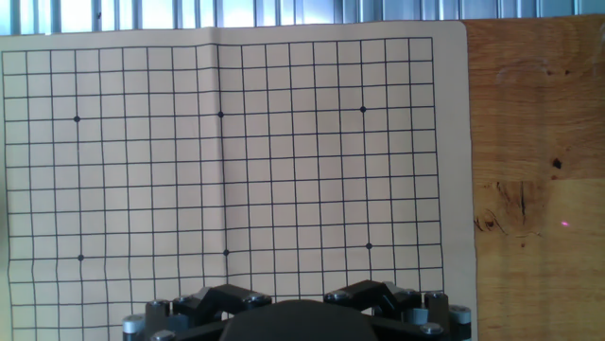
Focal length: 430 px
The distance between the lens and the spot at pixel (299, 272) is 423 mm.
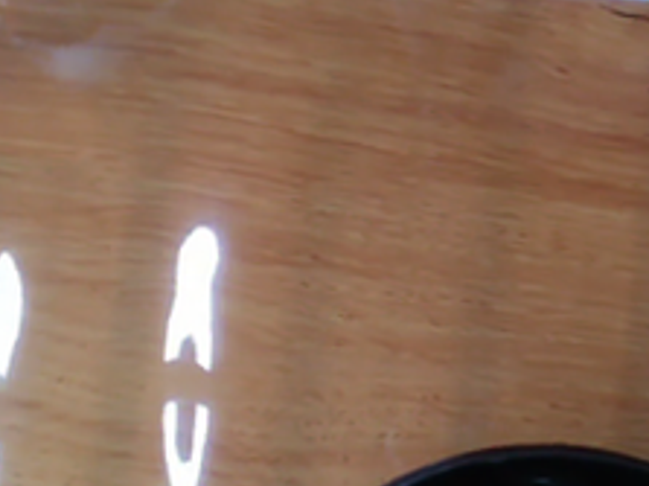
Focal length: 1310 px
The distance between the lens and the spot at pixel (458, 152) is 314 mm.
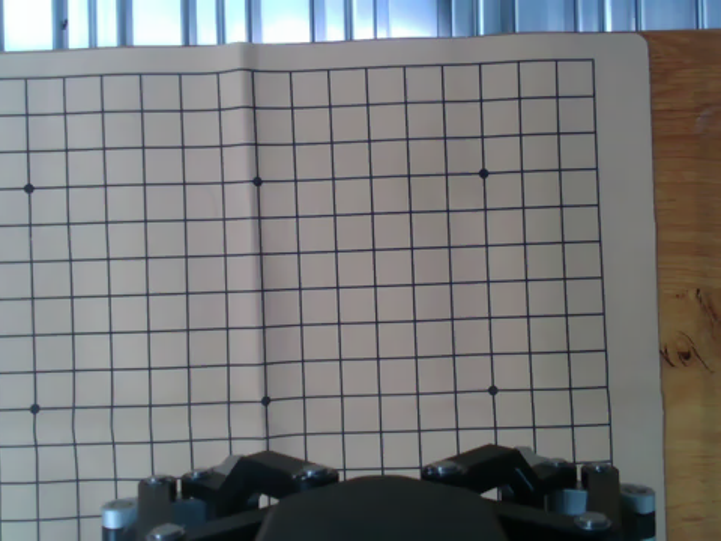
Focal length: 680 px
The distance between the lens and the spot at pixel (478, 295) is 422 mm.
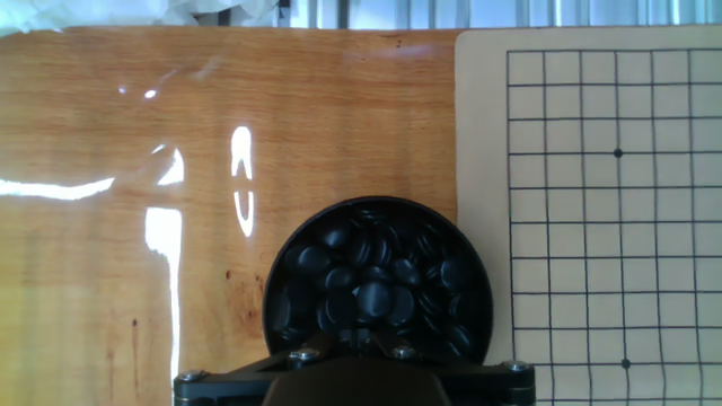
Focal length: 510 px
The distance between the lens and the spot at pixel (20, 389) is 327 mm.
